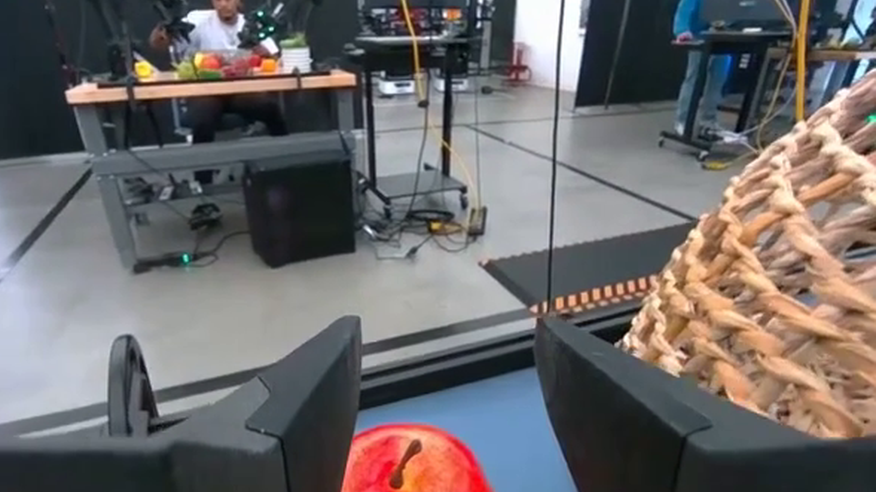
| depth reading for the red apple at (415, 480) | 173 millimetres |
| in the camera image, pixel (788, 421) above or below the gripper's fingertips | below |
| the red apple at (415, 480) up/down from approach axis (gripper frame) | down: 80 millimetres |
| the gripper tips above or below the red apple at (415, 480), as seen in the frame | above |
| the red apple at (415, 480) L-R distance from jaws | left: 6 millimetres |
